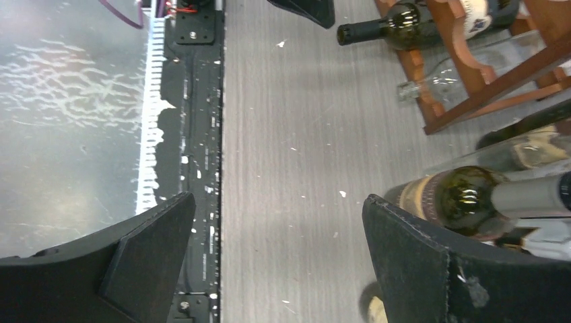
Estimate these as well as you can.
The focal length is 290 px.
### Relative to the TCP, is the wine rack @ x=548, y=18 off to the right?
yes

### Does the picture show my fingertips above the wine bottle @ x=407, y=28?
no

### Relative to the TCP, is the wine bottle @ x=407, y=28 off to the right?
yes

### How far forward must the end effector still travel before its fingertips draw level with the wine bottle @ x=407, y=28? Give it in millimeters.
349 mm

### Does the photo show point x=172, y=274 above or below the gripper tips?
below

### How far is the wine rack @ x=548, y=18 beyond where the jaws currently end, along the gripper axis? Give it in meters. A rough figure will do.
0.18 m

